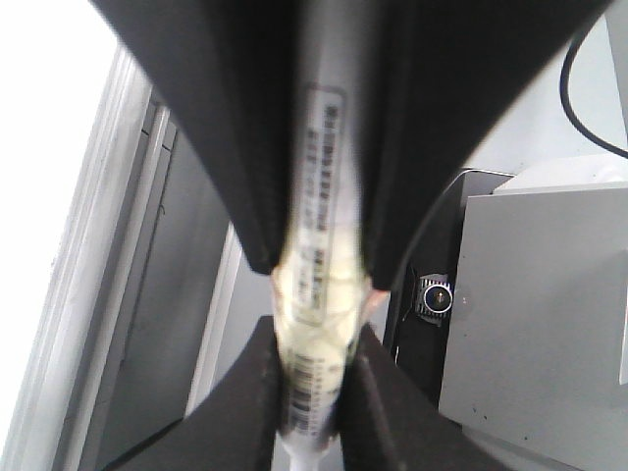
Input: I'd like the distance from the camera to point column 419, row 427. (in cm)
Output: 7 centimetres.
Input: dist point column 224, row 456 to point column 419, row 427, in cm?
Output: 3 centimetres.
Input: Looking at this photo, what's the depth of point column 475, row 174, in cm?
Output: 93 centimetres.
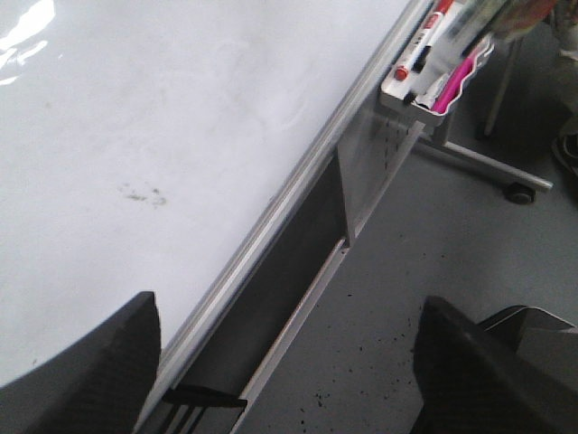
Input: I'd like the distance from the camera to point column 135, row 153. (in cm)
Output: 27 centimetres.
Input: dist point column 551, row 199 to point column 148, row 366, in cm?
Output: 129 centimetres.
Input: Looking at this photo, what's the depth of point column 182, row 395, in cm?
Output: 44 centimetres.
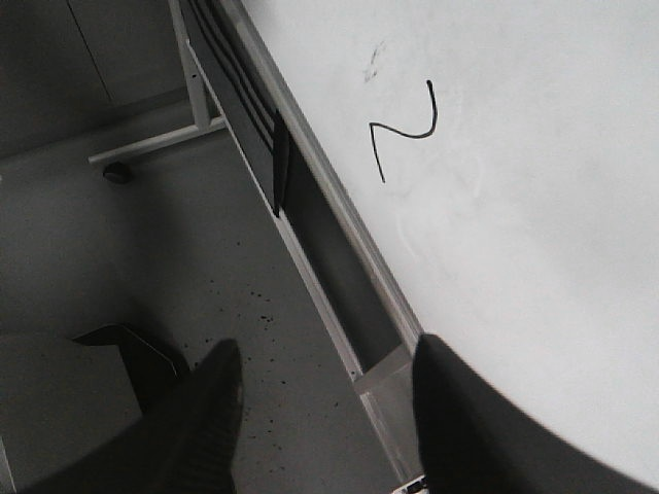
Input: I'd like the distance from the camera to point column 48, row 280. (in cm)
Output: 120 centimetres.
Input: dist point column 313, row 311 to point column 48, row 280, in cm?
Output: 63 centimetres.
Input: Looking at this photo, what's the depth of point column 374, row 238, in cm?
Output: 39 centimetres.
